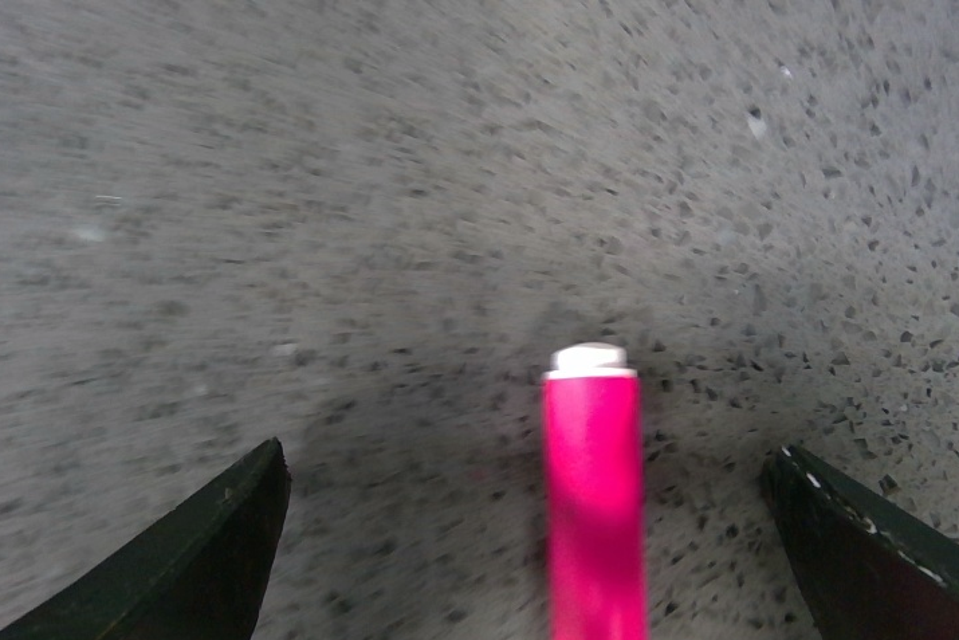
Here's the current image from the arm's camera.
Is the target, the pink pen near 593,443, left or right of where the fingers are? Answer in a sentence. To reach the pink pen near 593,443, the hand has to go right.
